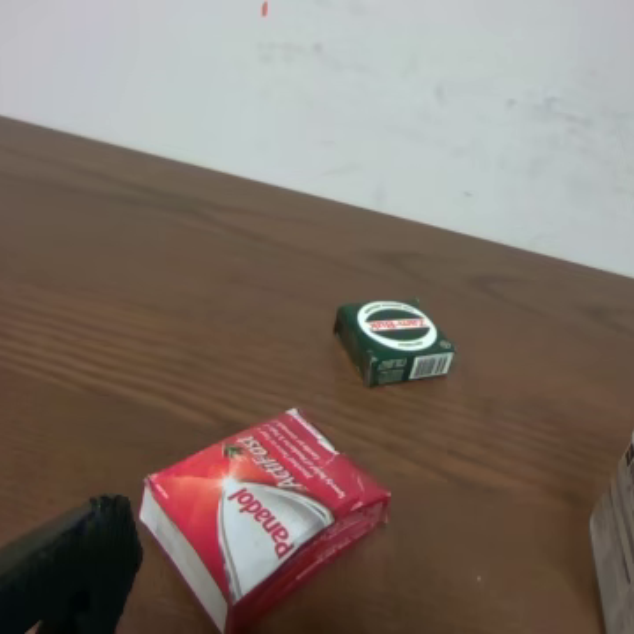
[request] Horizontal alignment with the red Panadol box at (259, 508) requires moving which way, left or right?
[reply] My answer: left.
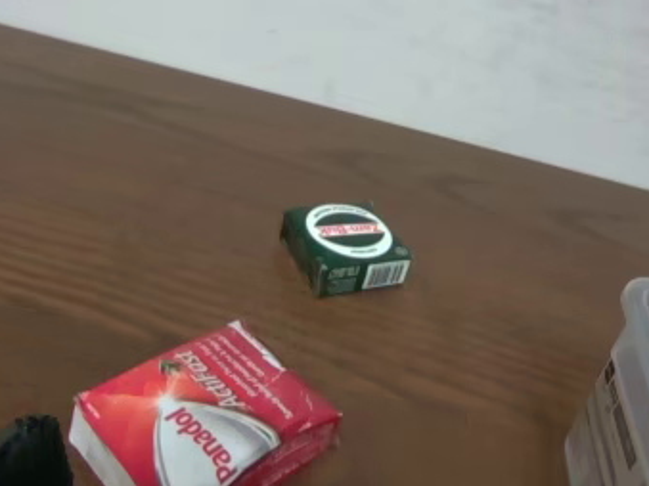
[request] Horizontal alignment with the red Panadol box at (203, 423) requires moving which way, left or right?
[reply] My answer: left.
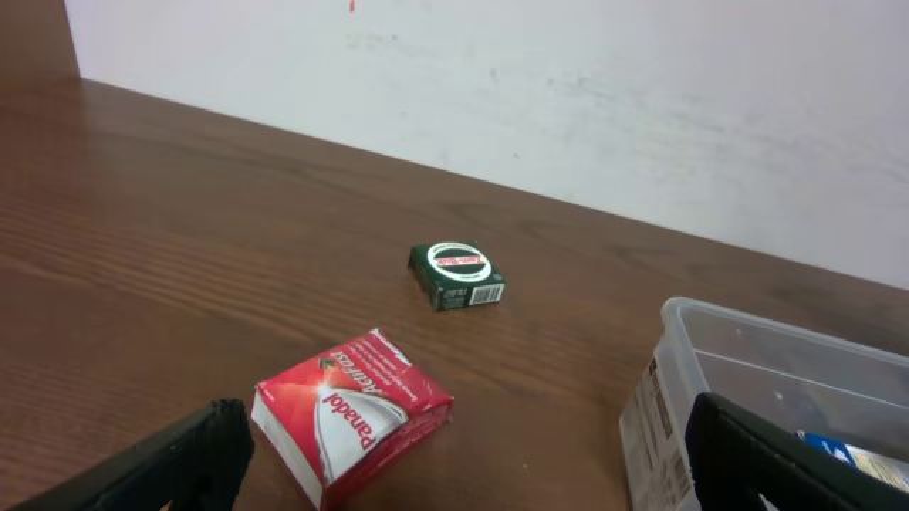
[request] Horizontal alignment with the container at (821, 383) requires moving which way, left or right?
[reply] My answer: right.
